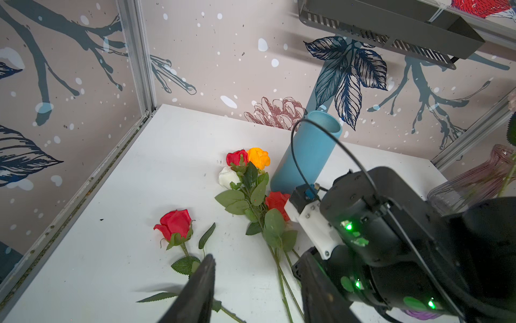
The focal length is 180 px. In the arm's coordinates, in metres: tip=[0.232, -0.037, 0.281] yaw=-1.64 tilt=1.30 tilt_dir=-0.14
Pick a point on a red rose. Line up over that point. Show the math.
Red rose: pixel (176, 221)
Going straight down, the gripper lands: below the image
Gap right in the image ≈ -0.090 m
Gap up in the image ≈ 0.133 m
Image right, in the arm's axes = (cos(yaw), sin(yaw)) = (cos(-1.64), sin(-1.64)) = (-0.069, -0.998)
Image up, in the arm's axes = (-sin(yaw), cos(yaw)) = (0.998, -0.069)
Move = gap right * image right + gap up * image up = -0.090 * (-0.069, -0.998) + 0.133 * (0.998, -0.069) = (0.139, 0.081) m
Target = tip + move = (0.232, -0.037) + (0.139, 0.081) = (0.371, 0.044) m
Distance to move = sqrt(0.139^2 + 0.081^2) = 0.161 m
Lined up to begin with (within 0.02 m)? 0.161 >= 0.02, so no
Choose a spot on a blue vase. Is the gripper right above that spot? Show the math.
Blue vase: pixel (314, 146)
Going straight down, the gripper lands: below the image
Gap right in the image ≈ 0.137 m
Gap up in the image ≈ 0.228 m
Image right, in the arm's axes = (cos(yaw), sin(yaw)) = (cos(-1.64), sin(-1.64)) = (-0.069, -0.998)
Image up, in the arm's axes = (-sin(yaw), cos(yaw)) = (0.998, -0.069)
Move = gap right * image right + gap up * image up = 0.137 * (-0.069, -0.998) + 0.228 * (0.998, -0.069) = (0.218, -0.152) m
Target = tip + move = (0.232, -0.037) + (0.218, -0.152) = (0.450, -0.189) m
Distance to move = sqrt(0.218^2 + (-0.152)^2) = 0.266 m
Lined up (within 0.02 m)? 0.266 >= 0.02, so no
